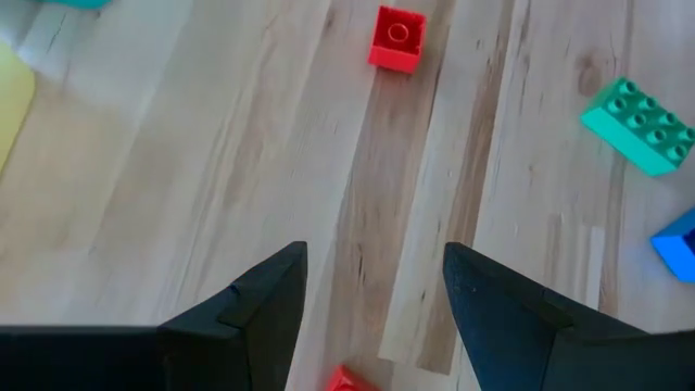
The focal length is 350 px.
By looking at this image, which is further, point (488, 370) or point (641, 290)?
point (641, 290)

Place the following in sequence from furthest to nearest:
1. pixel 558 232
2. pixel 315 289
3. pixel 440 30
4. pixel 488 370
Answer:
pixel 440 30
pixel 558 232
pixel 315 289
pixel 488 370

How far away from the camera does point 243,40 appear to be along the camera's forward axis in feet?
0.77

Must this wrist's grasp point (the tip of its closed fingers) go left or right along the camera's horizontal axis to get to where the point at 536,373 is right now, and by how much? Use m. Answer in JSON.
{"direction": "right", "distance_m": 0.025}

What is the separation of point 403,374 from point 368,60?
197 millimetres

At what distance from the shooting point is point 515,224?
0.23m

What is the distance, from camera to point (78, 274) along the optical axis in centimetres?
19.7

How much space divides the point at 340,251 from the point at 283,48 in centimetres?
14.1

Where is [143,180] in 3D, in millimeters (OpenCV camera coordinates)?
(-124, -11, 211)

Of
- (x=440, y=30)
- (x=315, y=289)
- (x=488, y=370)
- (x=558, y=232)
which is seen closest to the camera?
(x=488, y=370)

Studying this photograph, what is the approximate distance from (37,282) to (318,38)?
0.22 m

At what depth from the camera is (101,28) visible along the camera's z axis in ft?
0.75

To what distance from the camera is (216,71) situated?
0.752 ft

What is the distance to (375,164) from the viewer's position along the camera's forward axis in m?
0.23

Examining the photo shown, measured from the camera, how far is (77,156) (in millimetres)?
210

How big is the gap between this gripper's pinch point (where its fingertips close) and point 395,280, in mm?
110

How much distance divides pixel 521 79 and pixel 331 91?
0.448ft

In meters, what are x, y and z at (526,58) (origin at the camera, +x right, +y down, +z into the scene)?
(0.128, -0.102, 0.254)

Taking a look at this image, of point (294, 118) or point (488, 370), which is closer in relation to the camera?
point (488, 370)

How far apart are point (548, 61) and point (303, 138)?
0.618 feet

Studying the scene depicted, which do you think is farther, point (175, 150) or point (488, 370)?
point (175, 150)

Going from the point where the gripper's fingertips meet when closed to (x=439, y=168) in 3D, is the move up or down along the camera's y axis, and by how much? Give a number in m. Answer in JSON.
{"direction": "up", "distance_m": 0.039}

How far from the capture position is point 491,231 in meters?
0.23

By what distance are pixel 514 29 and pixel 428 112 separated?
0.320ft

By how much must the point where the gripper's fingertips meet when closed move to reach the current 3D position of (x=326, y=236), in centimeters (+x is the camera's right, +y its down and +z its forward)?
(-2.4, 0.4, 10.6)

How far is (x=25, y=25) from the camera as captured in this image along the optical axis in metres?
0.22

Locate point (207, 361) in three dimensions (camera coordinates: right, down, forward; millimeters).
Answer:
(-18, 20, 44)
